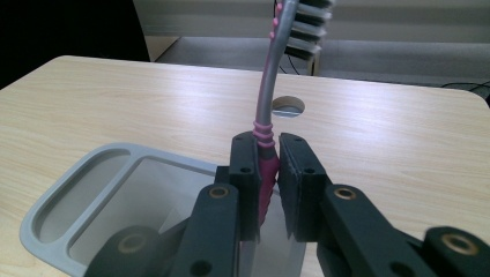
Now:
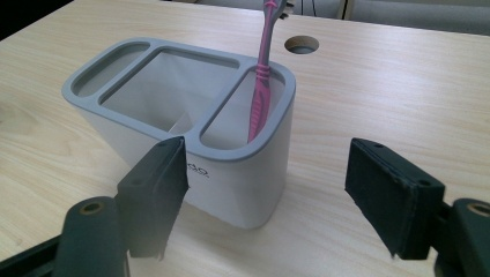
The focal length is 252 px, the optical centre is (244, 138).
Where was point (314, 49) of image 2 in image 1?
[300, 110]
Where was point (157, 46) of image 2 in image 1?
[139, 157]
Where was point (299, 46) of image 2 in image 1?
[285, 106]
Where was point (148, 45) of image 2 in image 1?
[128, 153]
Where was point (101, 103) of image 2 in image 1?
[69, 249]
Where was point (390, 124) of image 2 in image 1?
[393, 196]
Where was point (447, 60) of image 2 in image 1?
[433, 117]
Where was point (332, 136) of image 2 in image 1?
hidden
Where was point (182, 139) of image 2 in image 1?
on the gripper
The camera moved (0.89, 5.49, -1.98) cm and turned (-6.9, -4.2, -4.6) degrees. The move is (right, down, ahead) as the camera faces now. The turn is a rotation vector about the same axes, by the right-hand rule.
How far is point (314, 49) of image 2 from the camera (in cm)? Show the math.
Match in image 1: (300, 110)
Lens distortion: small
Corrected for the turn = (300, 110) rotated by (6.9, 4.2, 4.6) degrees = (325, 83)
Disparity in y = 83 - 49 = 34 px
Pixels from centre = 83 - 138 = -55 px
Depth = (focal length × move down - pixels from centre × move ahead) / disparity = (252 × 5.49 - (-55) × (-1.98)) / 34 = (1383.48 - 108.9) / 34 = 1274.58 / 34 = 37.5 cm
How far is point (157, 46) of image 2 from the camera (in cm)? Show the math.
Match in image 1: (139, 157)
Lens distortion: small
Corrected for the turn = (139, 157) rotated by (6.9, 4.2, 4.6) degrees = (160, 119)
Disparity in y = 119 - 46 = 73 px
Pixels from centre = 119 - 138 = -19 px
Depth = (focal length × move down - pixels from centre × move ahead) / disparity = (252 × 5.49 - (-19) × (-1.98)) / 73 = (1383.48 - 37.62) / 73 = 1345.86 / 73 = 18.4 cm
